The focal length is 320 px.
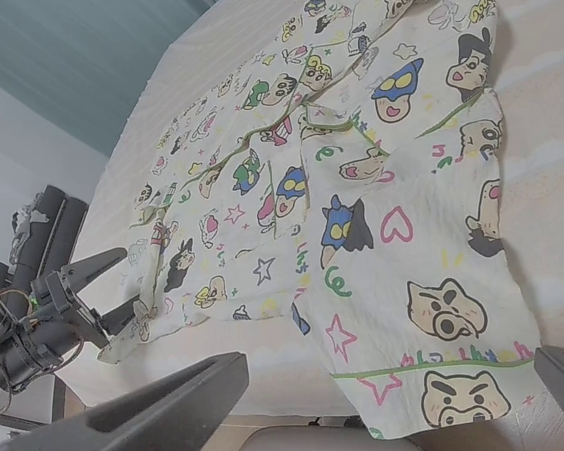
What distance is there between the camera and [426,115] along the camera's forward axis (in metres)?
0.204

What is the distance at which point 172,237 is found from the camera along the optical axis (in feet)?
1.438

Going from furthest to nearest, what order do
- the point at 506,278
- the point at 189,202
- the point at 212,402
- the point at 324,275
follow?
the point at 189,202
the point at 324,275
the point at 506,278
the point at 212,402

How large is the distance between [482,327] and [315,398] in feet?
0.449

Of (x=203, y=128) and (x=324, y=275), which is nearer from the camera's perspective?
(x=324, y=275)

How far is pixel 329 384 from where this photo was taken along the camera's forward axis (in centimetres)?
20.9

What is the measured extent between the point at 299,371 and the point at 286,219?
0.399 feet

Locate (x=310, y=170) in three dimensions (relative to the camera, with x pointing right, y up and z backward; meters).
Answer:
(0.021, 0.043, -0.248)

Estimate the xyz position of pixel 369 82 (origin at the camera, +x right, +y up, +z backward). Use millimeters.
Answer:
(77, 134, -268)

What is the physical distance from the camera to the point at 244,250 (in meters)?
0.297

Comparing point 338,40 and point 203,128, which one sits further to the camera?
point 203,128

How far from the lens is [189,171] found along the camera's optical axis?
47.5 centimetres

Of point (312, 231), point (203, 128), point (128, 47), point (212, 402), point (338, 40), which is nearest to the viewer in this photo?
point (212, 402)

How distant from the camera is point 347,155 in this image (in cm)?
23.9

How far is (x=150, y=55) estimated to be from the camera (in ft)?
5.802

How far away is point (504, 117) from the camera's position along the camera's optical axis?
0.543ft

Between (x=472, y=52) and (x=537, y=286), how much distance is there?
16.7 cm

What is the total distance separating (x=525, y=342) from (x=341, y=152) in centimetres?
18.3

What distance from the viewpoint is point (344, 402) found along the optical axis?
201 millimetres

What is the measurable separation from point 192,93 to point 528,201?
2.325 ft

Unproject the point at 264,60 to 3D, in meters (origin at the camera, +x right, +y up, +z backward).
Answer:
(-0.038, 0.249, -0.458)

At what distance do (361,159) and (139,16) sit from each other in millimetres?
1916
